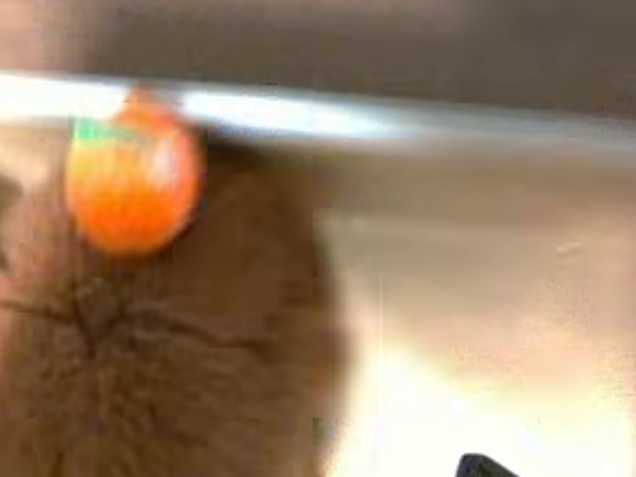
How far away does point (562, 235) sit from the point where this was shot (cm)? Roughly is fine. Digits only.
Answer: 20
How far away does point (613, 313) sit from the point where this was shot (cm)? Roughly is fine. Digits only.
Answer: 21
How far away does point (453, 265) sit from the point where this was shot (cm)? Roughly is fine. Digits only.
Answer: 21
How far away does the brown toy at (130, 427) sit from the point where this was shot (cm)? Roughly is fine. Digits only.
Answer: 11
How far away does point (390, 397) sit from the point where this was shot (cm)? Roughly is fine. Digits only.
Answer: 20
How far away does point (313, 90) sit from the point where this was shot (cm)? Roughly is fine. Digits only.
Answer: 22
